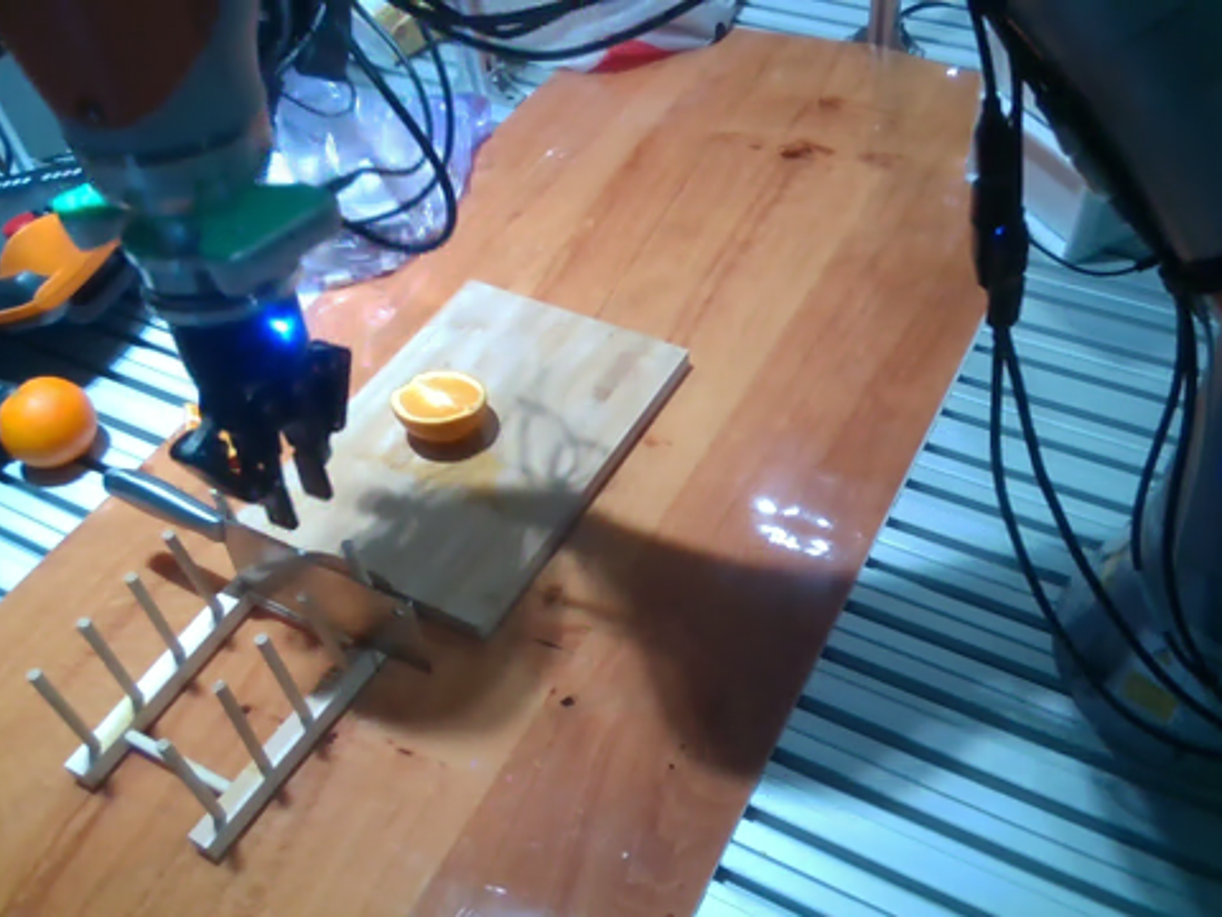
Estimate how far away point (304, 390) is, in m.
0.746
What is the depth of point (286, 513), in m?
0.774
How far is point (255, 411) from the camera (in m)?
0.721
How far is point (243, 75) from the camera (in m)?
0.599
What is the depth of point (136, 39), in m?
0.545
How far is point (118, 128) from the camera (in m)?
0.577
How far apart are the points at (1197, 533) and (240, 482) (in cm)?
57.6
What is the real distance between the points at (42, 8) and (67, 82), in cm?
3.8
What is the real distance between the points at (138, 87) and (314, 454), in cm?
28.6
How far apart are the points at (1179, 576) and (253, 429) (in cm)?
56.8
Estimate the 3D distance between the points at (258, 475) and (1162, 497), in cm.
56.1
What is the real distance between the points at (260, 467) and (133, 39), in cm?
28.2
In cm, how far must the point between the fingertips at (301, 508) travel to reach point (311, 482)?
1.9
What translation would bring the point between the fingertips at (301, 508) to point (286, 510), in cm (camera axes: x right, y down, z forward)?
0.0, 0.0, -2.9
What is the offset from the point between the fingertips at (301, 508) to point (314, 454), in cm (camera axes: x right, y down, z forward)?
1.3, -3.7, -1.4
